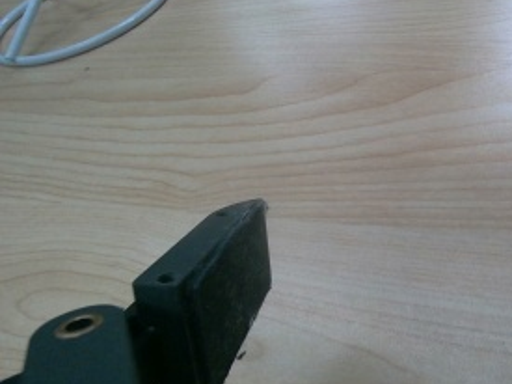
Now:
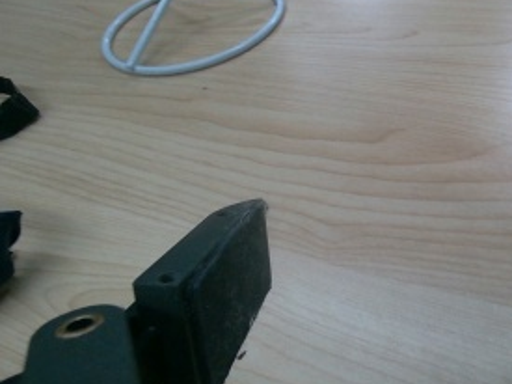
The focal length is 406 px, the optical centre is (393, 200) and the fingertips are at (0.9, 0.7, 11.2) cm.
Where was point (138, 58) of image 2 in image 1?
[19, 49]
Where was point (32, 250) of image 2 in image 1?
out of view
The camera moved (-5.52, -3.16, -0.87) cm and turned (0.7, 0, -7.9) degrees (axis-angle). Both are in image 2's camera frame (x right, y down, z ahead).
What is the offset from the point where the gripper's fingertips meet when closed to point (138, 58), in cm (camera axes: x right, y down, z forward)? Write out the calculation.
Same point in image 1: (19, 49)
Lens distortion: small
With the camera's turn undone = (19, 49) rotated by (-0.7, 0, 7.9) degrees = (45, 5)
Shift in x = 45 - 138 = -93 px
Pixels from centre = 45 - 393 = -348 px
Depth = (focal length * move right - pixels from centre * move ahead) / shift = (406 * (-5.52) - (-348) * (-0.87)) / (-93) = (-2241.12 - 302.76) / (-93) = -2543.88 / (-93) = 27.4 cm
Right of the camera ~ -17.4 cm
Down from the camera ~ -9.7 cm
Offset = (right, down, depth) - fingertips = (-17.4, -9.7, 27.4) - (0.9, 0.7, 11.2) = (-18.3, -10.4, 16.2) cm
If I closed now, would that point be between the fingertips? no
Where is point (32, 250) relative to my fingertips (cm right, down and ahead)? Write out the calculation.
Same point in image 1: out of view, so can't triangulate
Depth by eye ~ 19.0 cm
Right of the camera ~ -17.1 cm
Down from the camera ~ 2.4 cm
Offset = (right, down, depth) - fingertips = (-17.1, 2.4, 19.0) - (0.9, 0.7, 11.2) = (-18.0, 1.7, 7.8) cm
If I closed now, would that point be between the fingertips? no
